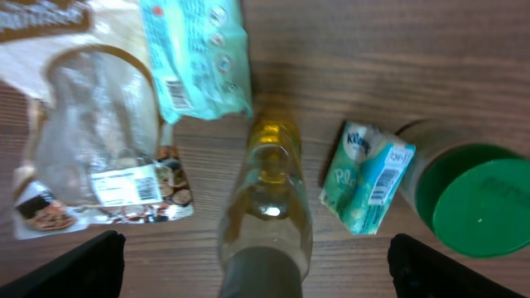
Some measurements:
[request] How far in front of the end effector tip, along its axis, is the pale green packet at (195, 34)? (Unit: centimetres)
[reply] 12.9
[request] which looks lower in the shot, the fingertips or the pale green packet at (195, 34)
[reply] the fingertips
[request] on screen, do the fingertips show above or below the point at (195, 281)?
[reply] above
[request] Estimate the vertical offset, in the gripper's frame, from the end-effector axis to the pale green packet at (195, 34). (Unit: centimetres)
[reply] up by 6.6
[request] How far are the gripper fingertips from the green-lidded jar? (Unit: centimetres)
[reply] 12.5
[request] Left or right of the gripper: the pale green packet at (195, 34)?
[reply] left
